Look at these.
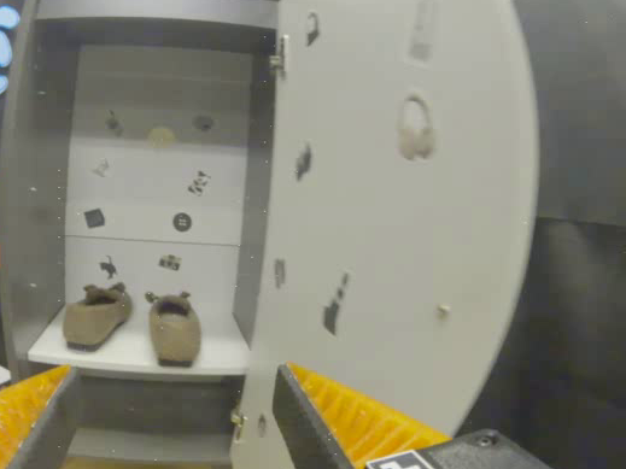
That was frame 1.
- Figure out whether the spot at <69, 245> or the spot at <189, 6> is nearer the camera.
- the spot at <189, 6>
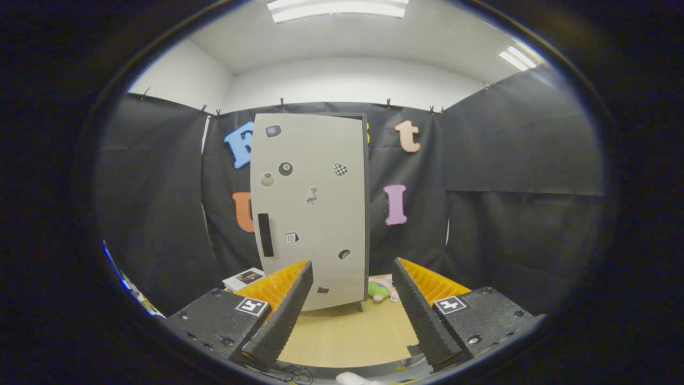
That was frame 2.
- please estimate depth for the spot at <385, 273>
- 107.5 cm
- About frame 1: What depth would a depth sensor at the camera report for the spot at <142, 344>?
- 56.3 cm
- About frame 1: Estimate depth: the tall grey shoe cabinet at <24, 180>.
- 41.8 cm
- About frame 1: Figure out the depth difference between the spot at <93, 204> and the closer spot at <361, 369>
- 36.1 cm
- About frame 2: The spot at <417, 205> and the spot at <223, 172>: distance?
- 135.6 cm
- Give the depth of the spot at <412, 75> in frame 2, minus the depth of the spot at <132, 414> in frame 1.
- 49.6 cm
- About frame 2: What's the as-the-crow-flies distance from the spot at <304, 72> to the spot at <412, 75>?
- 97.2 cm
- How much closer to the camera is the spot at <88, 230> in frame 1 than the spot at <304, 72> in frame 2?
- 41.9 cm
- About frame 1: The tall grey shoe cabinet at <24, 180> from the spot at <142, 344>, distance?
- 35.1 cm
